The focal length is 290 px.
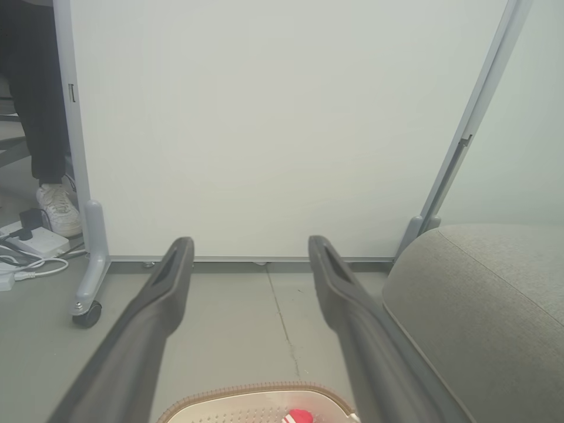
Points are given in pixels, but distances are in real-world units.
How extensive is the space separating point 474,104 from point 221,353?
0.91 meters

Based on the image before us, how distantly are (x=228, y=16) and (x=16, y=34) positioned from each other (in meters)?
0.62

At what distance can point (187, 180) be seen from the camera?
0.68m

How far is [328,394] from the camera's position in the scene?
0.44 m

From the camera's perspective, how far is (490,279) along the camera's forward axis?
1.627 ft

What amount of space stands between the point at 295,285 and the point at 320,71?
1.931 feet

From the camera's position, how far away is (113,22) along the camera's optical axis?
1.576ft

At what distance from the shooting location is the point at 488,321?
47.6cm

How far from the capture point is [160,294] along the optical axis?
7.4 cm

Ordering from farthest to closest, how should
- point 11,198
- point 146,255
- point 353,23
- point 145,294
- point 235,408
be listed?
point 11,198 > point 146,255 > point 353,23 > point 235,408 > point 145,294

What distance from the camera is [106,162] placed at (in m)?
0.60

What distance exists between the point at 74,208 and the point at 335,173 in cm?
85.9

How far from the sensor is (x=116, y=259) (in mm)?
728

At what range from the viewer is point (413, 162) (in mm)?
840

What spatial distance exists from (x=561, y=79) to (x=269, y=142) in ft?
2.82

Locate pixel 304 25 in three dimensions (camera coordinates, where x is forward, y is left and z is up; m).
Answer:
(0.582, -0.047, 0.383)

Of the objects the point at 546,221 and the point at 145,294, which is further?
the point at 546,221

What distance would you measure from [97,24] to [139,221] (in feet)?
1.40

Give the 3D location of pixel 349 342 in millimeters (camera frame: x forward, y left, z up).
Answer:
(70, -16, -31)

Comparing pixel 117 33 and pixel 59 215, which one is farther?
pixel 59 215

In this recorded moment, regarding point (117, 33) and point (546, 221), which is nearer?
point (117, 33)

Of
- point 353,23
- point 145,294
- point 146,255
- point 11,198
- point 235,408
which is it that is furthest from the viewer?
point 11,198

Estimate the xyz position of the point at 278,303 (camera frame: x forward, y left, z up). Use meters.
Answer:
(0.802, 0.012, -0.254)
